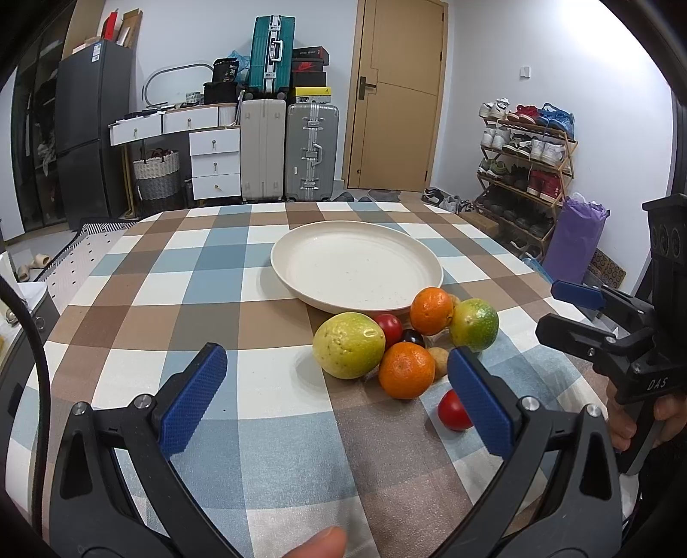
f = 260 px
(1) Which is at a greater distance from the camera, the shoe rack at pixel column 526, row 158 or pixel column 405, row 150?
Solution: Pixel column 405, row 150
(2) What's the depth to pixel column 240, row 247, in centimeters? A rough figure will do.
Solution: Around 40 cm
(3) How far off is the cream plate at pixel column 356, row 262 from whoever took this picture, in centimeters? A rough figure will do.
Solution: Around 38 cm
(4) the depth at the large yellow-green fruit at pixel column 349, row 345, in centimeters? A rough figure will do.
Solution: Around 19 cm
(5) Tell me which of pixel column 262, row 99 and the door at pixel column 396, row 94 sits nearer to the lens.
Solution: Pixel column 262, row 99
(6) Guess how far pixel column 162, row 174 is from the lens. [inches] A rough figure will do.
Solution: Around 61 in
